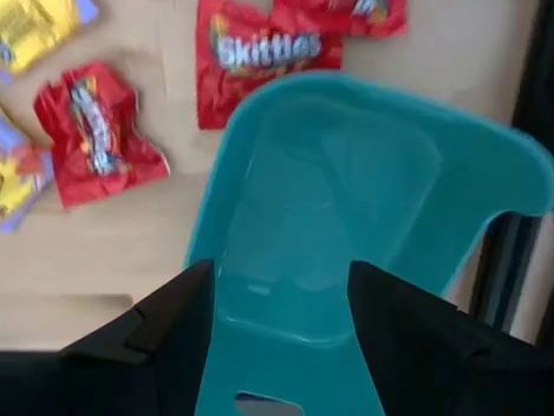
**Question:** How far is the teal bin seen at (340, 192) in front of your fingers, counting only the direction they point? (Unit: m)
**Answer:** 0.13 meters

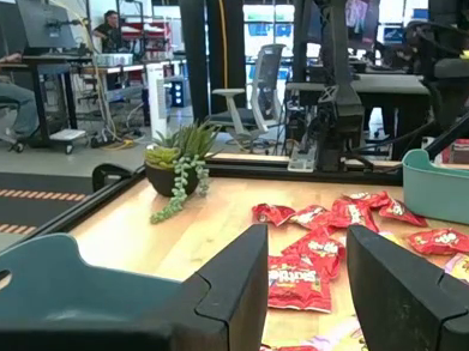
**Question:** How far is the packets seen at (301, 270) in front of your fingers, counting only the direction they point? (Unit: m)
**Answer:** 0.26 meters

